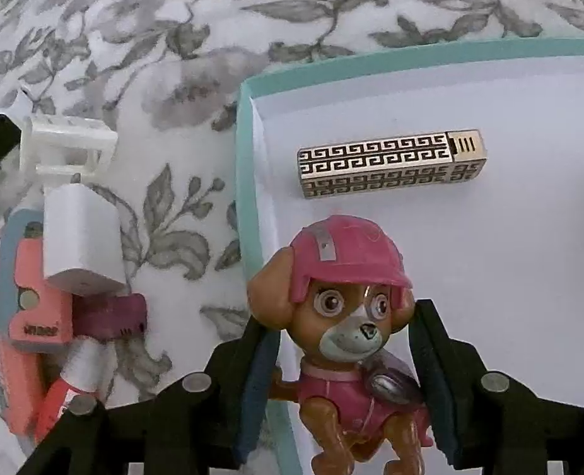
How much distance lies between the gold patterned bar at <391, 164> and the spot at pixel <308, 26>, point to point? Tell me briefly.

~11.8 cm

How much distance lies between the coral-pink toy at <24, 307> and the spot at pixel <371, 106>, point to point? Tell me briefly.

~19.2 cm

How much distance lies between the white charger at <81, 237> and the pink-helmeted puppy toy at <349, 345>, point to point? Tell me briefly.

~12.2 cm

How much distance lies between the small tube at <81, 371> and the white clip at <65, 145>, point to point? Tell me briefly.

~10.9 cm

How much distance lies between the teal-rimmed white tray at <241, 181> and the spot at pixel <386, 433>, point to point? Tell me briefly.

~10.6 cm

